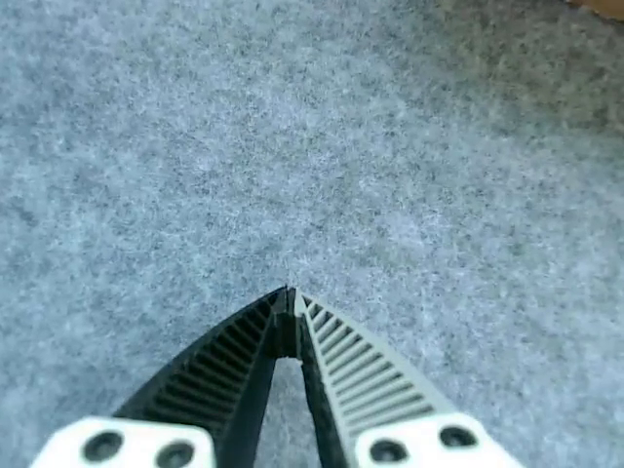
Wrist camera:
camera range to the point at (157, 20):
0.139m.
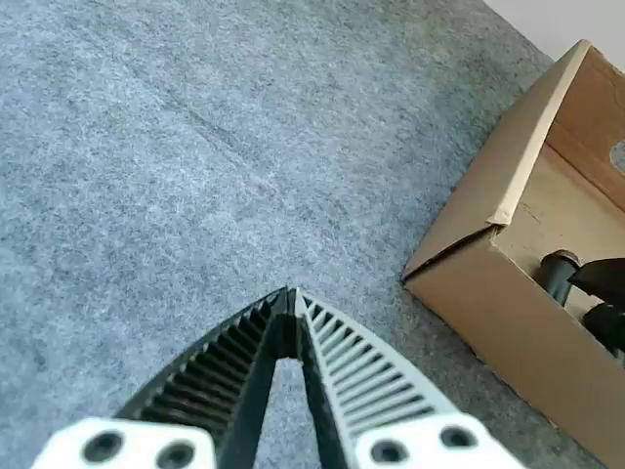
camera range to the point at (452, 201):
0.227m.
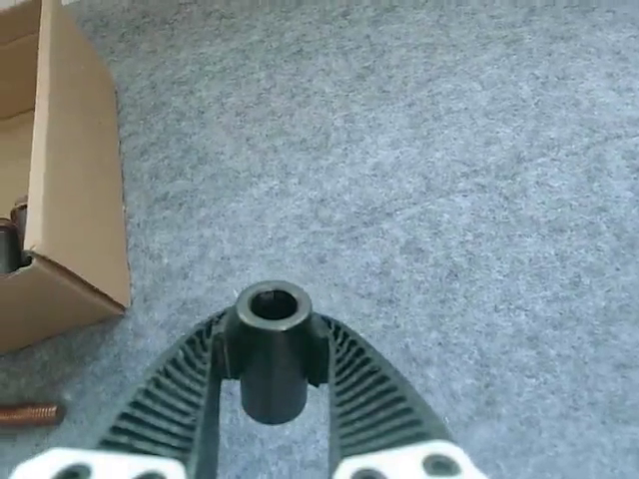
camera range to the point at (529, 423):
0.170m.
